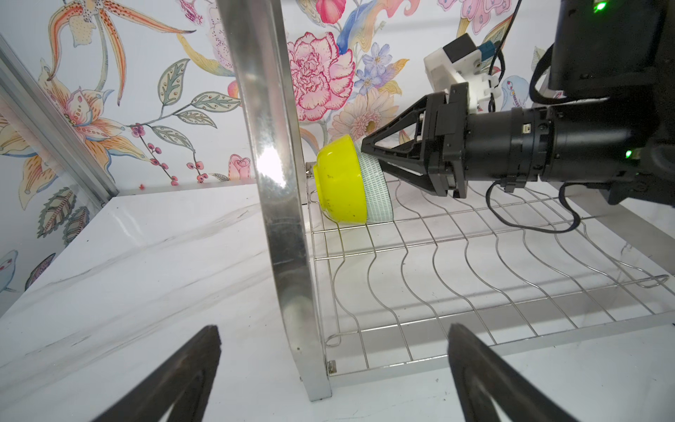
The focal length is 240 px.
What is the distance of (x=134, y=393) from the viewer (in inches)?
2.46

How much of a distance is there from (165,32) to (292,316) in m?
0.444

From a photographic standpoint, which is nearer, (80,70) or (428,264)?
(428,264)

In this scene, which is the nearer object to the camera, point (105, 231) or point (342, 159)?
point (342, 159)

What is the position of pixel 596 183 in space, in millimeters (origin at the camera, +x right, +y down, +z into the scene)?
(194, -15, 175)

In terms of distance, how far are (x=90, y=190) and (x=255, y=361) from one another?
1.615 ft

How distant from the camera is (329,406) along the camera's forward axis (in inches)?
8.42

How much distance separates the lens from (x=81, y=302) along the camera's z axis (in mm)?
300

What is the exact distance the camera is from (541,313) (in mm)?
262

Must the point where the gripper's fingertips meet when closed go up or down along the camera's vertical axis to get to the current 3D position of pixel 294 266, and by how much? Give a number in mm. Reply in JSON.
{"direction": "up", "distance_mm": 21}

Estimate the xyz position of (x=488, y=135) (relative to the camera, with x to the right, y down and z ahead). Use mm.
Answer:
(127, -53, 194)

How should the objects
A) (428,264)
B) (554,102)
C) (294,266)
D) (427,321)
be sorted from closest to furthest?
1. (294,266)
2. (554,102)
3. (427,321)
4. (428,264)

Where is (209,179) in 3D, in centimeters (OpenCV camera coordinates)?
(-26.9, -5.3, 51.0)

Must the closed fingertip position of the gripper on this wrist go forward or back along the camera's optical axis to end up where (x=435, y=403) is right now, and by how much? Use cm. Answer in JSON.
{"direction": "forward", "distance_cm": 11.7}

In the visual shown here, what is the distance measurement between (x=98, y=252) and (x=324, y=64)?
452mm

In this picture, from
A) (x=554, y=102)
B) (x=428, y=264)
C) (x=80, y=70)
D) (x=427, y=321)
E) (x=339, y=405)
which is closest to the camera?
(x=554, y=102)

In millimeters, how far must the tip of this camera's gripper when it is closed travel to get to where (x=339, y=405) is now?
168

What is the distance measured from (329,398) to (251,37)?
262mm

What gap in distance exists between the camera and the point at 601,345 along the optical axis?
237 millimetres

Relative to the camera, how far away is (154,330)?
0.270 m

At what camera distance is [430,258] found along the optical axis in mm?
320

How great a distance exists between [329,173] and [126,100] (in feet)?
1.310

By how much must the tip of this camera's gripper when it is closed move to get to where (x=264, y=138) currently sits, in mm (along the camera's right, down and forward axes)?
(-32, -80, 17)

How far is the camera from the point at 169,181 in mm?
505

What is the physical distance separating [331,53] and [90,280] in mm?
474

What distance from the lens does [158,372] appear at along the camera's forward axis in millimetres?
69

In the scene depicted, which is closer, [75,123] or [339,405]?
[339,405]
